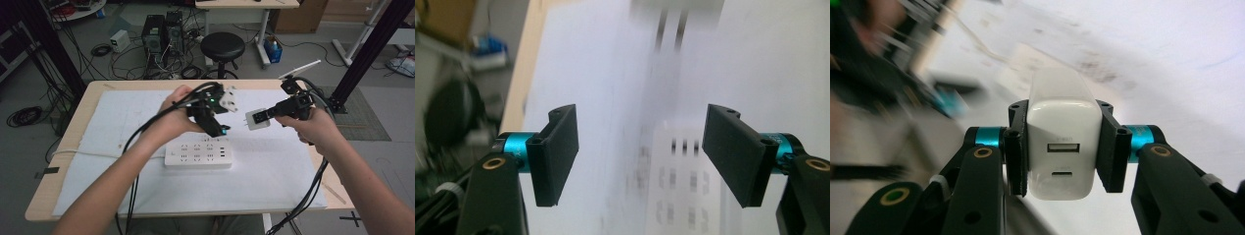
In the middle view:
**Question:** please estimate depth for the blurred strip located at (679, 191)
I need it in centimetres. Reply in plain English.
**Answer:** In camera coordinates, the blurred strip located at (679, 191) has a depth of 26.4 cm.

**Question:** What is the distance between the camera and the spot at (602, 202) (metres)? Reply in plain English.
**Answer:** The spot at (602, 202) sits 0.331 m from the camera.

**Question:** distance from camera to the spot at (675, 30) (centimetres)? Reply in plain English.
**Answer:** In this image, the depth of the spot at (675, 30) is roughly 34.8 cm.

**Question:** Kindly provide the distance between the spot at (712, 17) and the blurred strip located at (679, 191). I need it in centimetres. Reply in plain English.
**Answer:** distance from the spot at (712, 17) to the blurred strip located at (679, 191) is roughly 26.3 cm

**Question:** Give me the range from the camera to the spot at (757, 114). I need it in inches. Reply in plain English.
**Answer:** Looking through the camera, the spot at (757, 114) is about 10.8 in away.

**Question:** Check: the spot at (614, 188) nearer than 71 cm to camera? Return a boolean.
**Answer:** true

